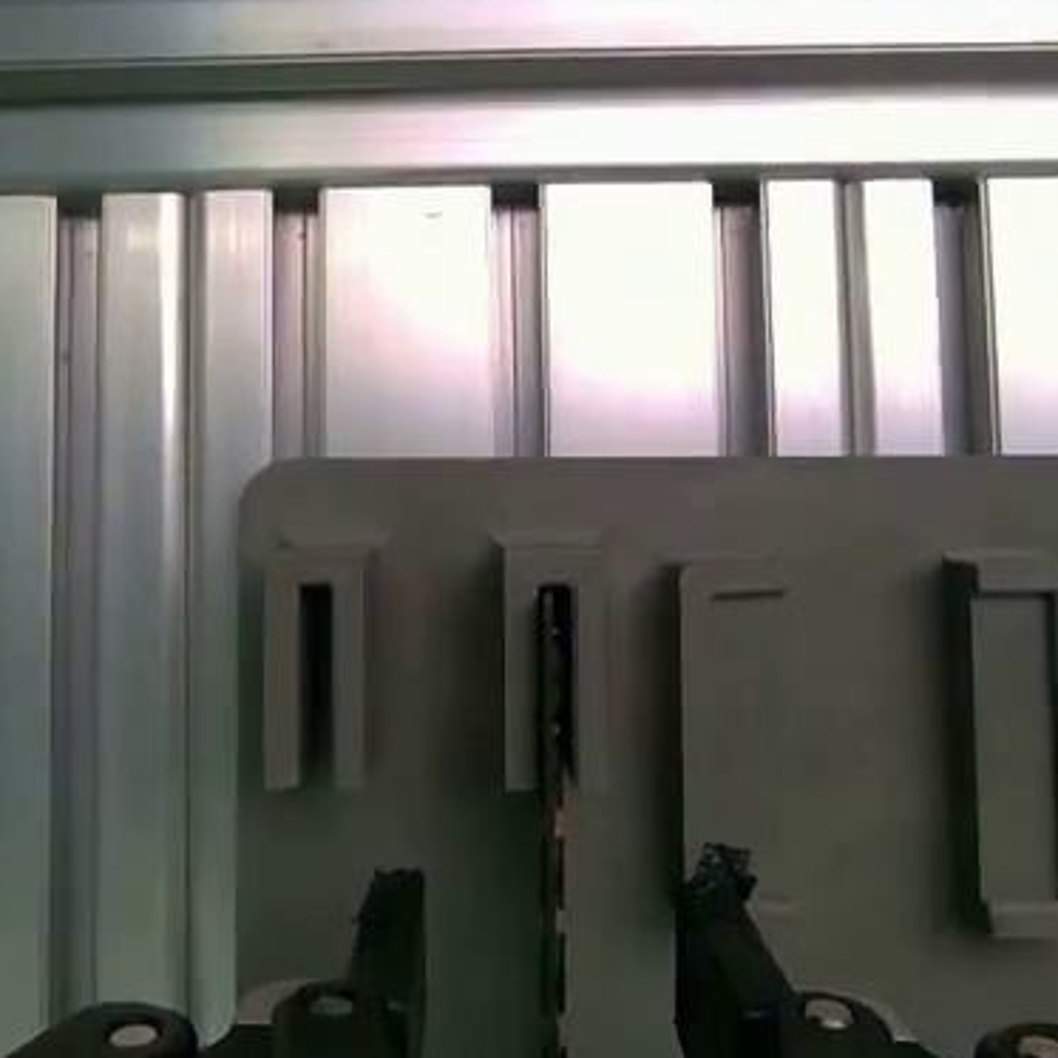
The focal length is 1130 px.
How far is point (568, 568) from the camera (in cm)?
17.1
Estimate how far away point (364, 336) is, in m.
0.20
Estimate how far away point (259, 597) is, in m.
0.19
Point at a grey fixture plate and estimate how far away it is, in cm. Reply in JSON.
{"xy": [906, 679], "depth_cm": 18.8}
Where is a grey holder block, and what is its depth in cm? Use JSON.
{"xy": [1025, 792], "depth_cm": 17.9}
